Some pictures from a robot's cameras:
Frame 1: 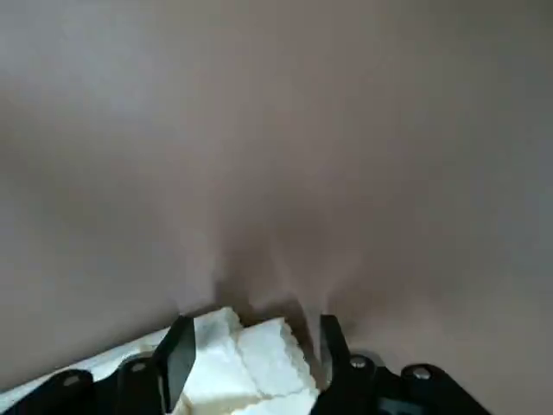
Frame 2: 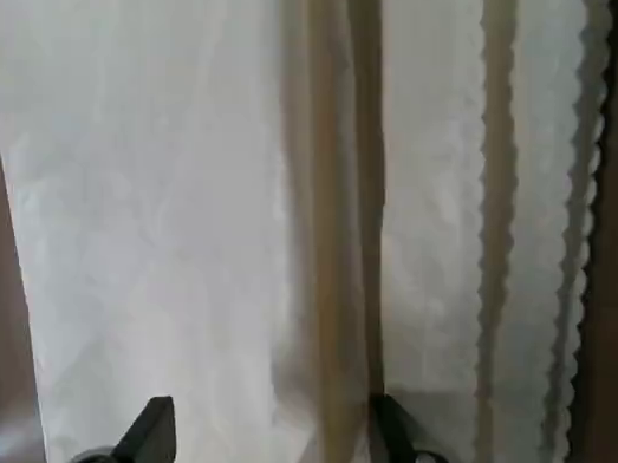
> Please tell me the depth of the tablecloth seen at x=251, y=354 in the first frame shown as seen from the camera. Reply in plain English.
154 mm from the camera.
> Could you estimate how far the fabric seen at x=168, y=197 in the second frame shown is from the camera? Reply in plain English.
That's 215 mm.
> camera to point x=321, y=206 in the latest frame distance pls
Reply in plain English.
The depth is 149 mm.
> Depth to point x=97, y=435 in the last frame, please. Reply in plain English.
The depth is 313 mm.
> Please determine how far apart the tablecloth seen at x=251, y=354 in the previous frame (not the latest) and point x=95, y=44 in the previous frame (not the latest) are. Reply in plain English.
Straight line: 181 mm.
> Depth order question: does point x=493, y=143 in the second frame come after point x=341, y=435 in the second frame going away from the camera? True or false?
False.
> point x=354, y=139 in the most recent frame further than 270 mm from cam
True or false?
False.
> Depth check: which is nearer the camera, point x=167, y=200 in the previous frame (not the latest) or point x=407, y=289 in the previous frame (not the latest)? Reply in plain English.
Point x=407, y=289 in the previous frame (not the latest) is in front.
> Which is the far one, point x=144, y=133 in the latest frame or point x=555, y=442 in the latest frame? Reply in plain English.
It's point x=144, y=133 in the latest frame.
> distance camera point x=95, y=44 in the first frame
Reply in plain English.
180 mm, roughly.
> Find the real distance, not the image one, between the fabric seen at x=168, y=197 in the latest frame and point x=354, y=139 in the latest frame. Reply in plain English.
It comes to 111 mm.
